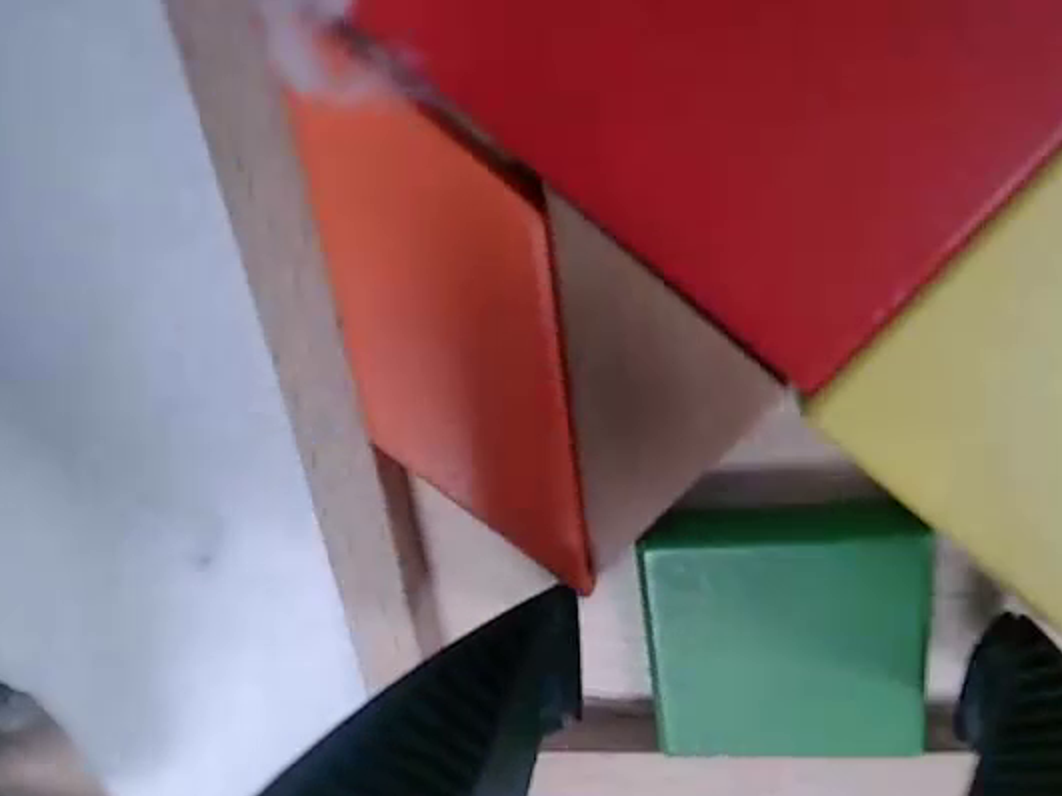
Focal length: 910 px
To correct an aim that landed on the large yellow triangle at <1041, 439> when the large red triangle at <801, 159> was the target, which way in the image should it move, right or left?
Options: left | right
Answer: left
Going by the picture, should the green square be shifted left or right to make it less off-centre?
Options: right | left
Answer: left
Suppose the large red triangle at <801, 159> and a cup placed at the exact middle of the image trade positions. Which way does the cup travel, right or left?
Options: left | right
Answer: right
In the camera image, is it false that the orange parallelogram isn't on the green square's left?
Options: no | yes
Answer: yes
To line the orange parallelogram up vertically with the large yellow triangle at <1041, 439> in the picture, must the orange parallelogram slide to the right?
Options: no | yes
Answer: yes
